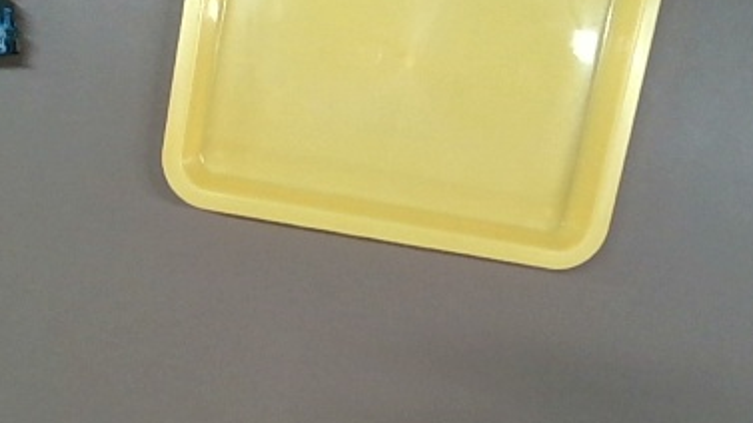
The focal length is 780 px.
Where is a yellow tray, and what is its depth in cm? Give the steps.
Location: (416, 56)
Opposite edges: (184, 11), (637, 100)
Apparent span = √((637 - 184)² + (100 - 11)²) = 462 px
True span ≈ 33.4 cm
Depth = focal length · true span / apparent span = 780 · 33.4 / 462 = 56.4 cm
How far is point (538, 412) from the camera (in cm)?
62.0
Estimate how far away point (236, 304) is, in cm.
60.2
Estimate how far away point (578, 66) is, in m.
0.581
